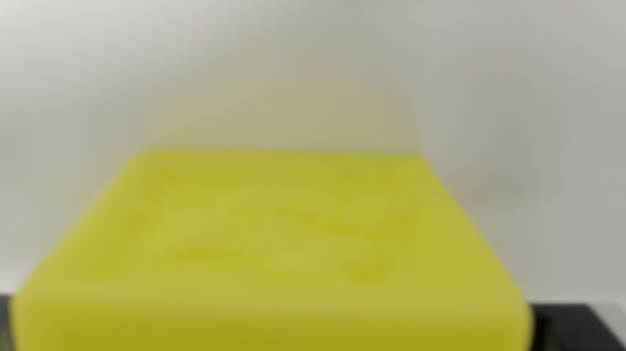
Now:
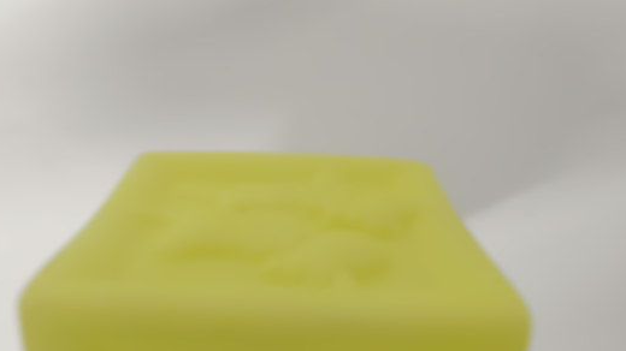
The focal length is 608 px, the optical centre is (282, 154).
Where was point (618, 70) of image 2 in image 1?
out of view
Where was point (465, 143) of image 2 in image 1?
[547, 221]
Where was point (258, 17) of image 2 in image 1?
[243, 38]
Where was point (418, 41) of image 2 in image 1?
[482, 74]
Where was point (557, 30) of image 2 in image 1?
out of view
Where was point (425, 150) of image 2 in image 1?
[488, 231]
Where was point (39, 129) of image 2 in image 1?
out of view
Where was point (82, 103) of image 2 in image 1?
out of view
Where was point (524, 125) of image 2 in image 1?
out of view
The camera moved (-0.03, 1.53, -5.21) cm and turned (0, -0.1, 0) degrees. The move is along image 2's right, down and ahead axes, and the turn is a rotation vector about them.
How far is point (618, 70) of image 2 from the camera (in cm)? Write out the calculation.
In image 1: out of view, so can't triangulate
Depth ≈ 15.9 cm
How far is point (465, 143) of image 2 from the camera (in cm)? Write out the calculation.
In image 1: (547, 221)
Lens distortion: small
Without the rotation = (547, 221) rotated by (0, 0.1, 0) degrees = (548, 221)
Shift in x = 548 - 465 = 83 px
Pixels from centre = 548 - 282 = 266 px
Depth = (focal length × move right - pixels from centre × move ahead) / shift = (608 × (-0.03) - 266 × (-5.21)) / 83 = (-18.24 - (-1385.86)) / 83 = 1367.62 / 83 = 16.5 cm
